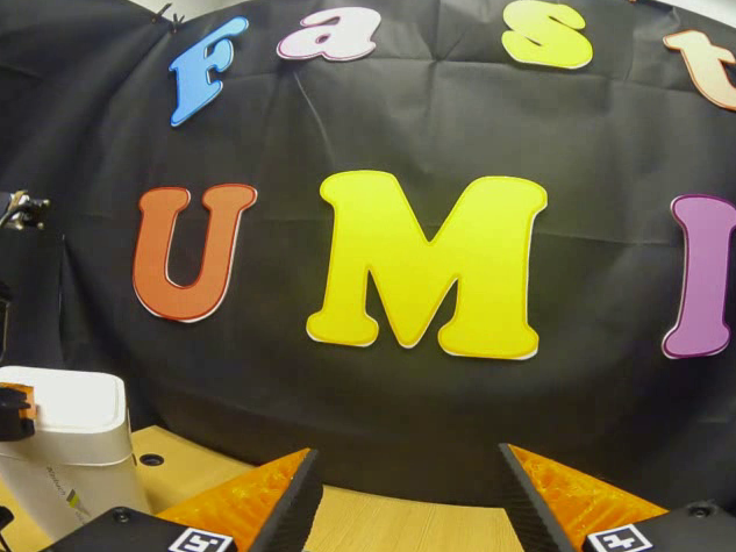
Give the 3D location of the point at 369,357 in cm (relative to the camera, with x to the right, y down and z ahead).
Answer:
(0.0, 13.7, 54.1)

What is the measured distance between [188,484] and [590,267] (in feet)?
2.656

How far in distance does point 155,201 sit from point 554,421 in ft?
2.942

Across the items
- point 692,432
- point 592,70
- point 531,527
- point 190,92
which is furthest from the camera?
point 190,92

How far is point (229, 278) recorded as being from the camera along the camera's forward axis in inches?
24.56

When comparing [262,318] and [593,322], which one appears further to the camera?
[262,318]

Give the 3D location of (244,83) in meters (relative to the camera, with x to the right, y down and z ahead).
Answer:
(-0.287, -0.483, 0.690)

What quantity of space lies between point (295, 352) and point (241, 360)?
114mm

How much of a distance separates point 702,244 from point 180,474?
1.033 meters

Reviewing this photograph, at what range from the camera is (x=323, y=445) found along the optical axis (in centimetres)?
58.0

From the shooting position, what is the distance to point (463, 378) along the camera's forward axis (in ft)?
1.639

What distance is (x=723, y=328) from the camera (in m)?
0.374

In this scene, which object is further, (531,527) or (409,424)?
(409,424)

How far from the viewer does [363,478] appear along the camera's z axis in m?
0.578

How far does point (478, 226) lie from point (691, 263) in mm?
347

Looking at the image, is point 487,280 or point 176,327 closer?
point 487,280

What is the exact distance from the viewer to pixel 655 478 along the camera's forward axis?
16.24 inches

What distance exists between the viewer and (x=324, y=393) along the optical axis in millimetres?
566

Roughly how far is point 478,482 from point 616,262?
46.4 centimetres

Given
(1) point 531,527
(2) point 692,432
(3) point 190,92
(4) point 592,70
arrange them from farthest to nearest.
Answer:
(3) point 190,92 > (4) point 592,70 > (2) point 692,432 > (1) point 531,527

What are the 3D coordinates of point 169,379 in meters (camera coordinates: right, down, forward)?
(-0.415, 0.233, 0.658)

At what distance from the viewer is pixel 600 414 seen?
44.3cm

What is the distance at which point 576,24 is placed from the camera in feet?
1.704
